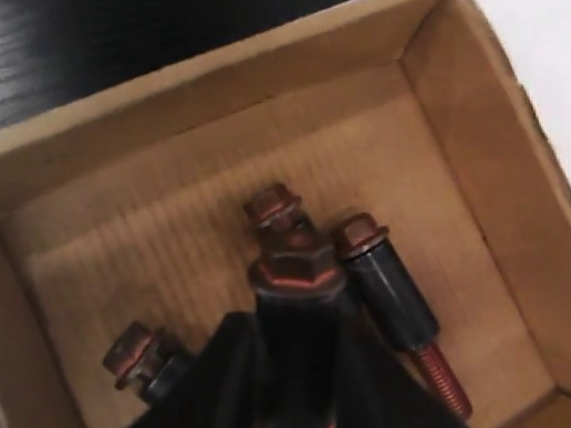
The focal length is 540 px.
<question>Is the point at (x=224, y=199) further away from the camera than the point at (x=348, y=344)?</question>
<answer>yep</answer>
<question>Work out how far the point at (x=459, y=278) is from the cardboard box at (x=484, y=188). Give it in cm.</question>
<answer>They're about 3.5 centimeters apart.</answer>
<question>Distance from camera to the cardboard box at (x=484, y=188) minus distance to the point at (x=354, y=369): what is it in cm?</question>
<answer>9.3 centimeters behind.</answer>
